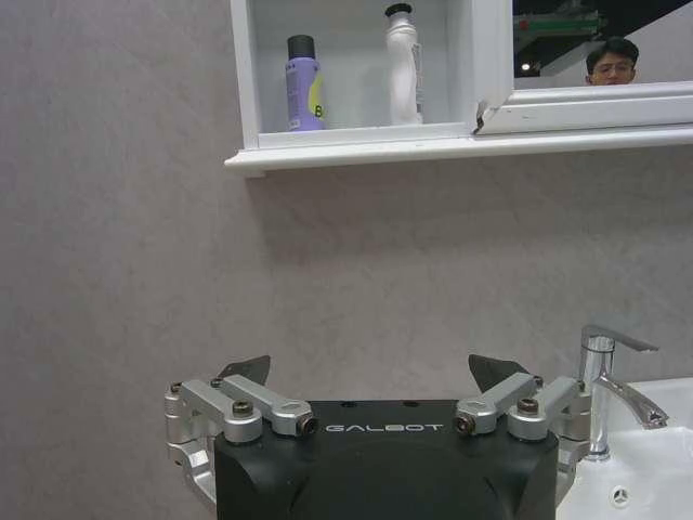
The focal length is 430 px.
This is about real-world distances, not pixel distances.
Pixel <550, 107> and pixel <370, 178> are 9.5 inches apart.
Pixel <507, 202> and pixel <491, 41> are 8.9 inches apart.
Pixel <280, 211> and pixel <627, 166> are 20.4 inches apart.
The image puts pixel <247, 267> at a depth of 24.0 inches.
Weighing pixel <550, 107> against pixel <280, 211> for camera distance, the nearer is pixel <550, 107>.
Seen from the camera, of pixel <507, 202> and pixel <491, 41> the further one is pixel <507, 202>.
